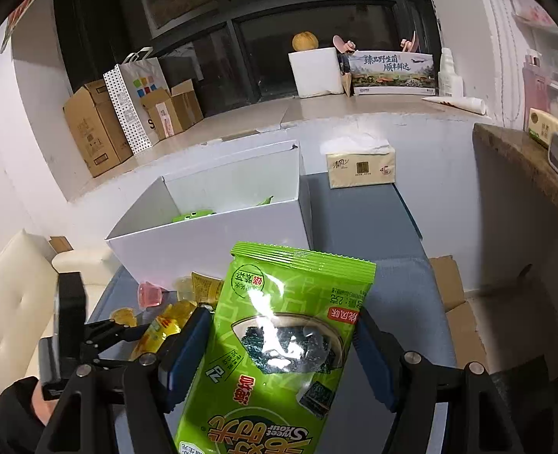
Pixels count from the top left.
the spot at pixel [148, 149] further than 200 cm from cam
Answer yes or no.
No
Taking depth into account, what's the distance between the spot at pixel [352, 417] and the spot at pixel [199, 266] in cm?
25 cm
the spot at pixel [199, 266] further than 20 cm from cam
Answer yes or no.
Yes
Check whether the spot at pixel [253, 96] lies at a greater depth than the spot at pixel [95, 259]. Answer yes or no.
Yes
